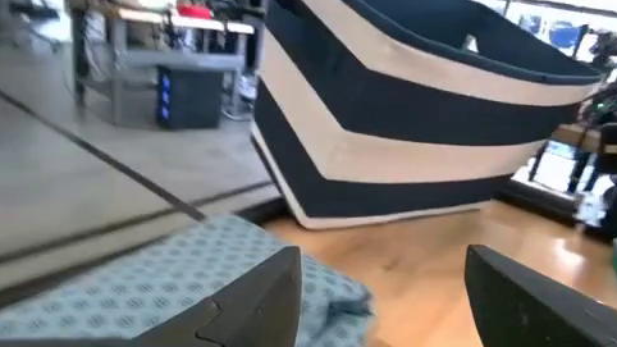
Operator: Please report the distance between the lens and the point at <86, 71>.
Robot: The camera is 3.87 metres from the point at <86, 71>.
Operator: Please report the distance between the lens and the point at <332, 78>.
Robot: The camera is 0.35 metres from the point at <332, 78>.
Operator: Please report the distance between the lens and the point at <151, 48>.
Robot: The camera is 3.72 metres from the point at <151, 48>.
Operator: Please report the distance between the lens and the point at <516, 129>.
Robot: The camera is 0.42 metres from the point at <516, 129>.
